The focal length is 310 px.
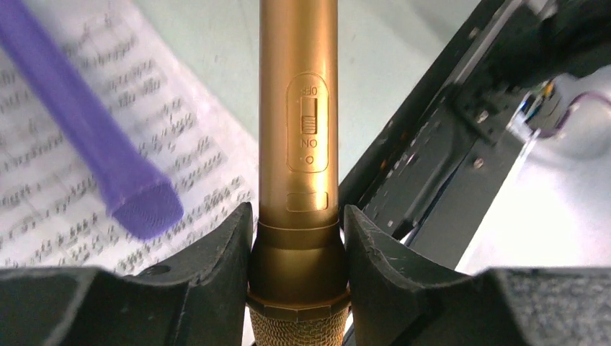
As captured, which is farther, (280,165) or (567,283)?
(280,165)

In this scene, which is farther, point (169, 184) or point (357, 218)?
point (169, 184)

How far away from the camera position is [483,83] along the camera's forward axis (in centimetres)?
36.2

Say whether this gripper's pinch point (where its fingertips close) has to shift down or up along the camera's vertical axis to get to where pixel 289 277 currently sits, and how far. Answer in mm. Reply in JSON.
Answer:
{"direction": "down", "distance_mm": 21}

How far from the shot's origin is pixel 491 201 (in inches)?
13.66

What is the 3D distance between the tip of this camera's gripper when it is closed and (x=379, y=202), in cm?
17.9

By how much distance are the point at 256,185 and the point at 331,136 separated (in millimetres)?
170

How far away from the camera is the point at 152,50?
0.889ft

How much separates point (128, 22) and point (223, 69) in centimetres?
8.7

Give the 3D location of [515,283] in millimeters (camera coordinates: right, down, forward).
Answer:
(23, 12, 33)

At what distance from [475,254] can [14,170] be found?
1.398ft

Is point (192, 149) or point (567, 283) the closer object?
point (567, 283)

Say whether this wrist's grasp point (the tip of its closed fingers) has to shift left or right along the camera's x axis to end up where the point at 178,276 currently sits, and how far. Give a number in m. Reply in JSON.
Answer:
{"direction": "left", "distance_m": 0.027}

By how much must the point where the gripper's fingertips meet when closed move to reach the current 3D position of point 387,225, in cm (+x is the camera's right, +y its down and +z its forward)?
(8.2, 3.4, 16.1)

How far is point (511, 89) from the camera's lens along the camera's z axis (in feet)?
1.20

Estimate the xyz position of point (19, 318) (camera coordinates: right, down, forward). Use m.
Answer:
(-0.030, 0.015, 0.032)

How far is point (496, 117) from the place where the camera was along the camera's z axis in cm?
36.1

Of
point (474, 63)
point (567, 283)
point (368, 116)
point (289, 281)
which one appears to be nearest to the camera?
point (567, 283)

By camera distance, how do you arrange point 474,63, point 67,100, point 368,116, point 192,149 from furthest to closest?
point 474,63
point 368,116
point 192,149
point 67,100

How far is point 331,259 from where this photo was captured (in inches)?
4.72

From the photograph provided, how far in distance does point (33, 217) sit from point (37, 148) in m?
0.05

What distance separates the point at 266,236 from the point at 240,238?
0.065 ft

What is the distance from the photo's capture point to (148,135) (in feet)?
0.86

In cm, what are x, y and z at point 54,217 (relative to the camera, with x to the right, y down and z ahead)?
(-19.3, 3.3, 23.4)

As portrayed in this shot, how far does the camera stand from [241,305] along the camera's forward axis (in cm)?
8.1

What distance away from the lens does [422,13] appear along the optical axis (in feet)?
1.19

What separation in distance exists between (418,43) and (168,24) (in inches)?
10.46
